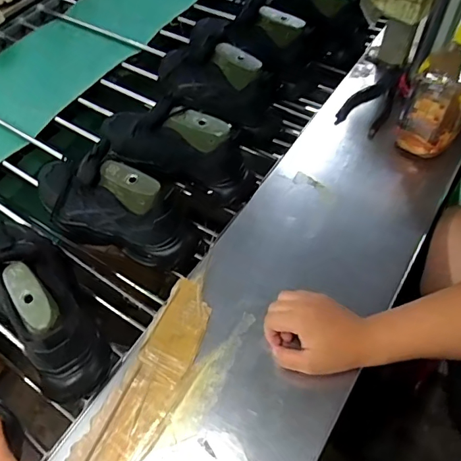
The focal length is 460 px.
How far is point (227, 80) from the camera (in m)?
0.79
